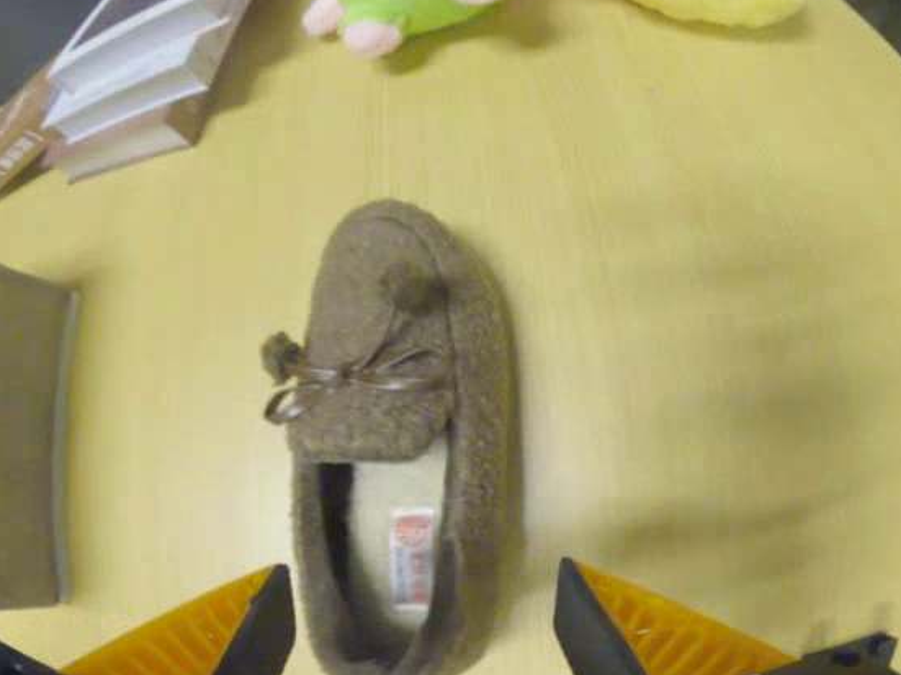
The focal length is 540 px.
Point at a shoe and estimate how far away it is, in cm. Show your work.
Location: (389, 404)
Edges: (290, 448), (507, 448)
Size in the image = 507 − 290 = 217 px
Real size ≈ 8.2 cm
Distance from the camera = focal length × real size ÷ size in the image = 540 × 8.2 ÷ 217 = 20.4 cm
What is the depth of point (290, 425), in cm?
19.3
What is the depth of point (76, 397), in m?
0.33
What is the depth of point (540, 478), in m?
0.24
